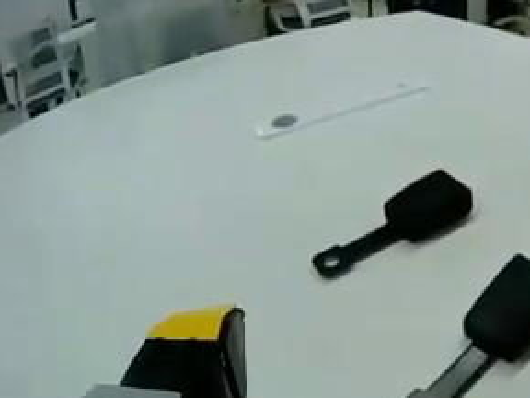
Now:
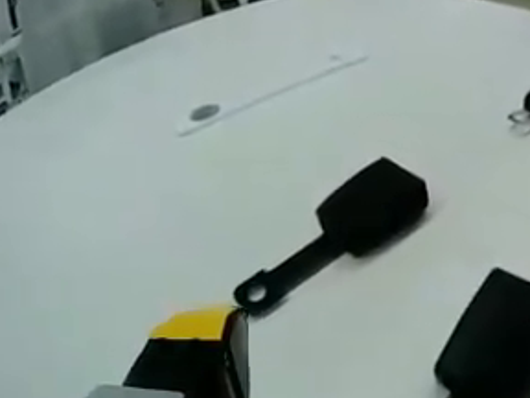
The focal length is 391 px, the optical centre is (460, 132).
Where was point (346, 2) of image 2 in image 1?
[409, 34]
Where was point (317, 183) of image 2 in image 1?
[379, 187]
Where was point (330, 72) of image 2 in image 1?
[395, 97]
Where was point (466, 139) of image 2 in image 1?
[508, 161]
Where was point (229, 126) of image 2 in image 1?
[306, 135]
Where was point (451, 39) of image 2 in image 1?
[503, 76]
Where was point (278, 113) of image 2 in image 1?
[350, 128]
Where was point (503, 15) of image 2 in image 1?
out of view
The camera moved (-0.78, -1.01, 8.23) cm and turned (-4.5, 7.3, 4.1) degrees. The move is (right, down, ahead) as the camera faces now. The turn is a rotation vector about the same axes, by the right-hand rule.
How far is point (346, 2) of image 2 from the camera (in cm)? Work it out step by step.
Same point in image 1: (409, 34)
Lens distortion: too large to triangulate
Depth ≈ 88.6 cm
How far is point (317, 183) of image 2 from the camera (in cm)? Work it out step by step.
Same point in image 1: (379, 187)
Lens distortion: too large to triangulate
Depth ≈ 32.3 cm
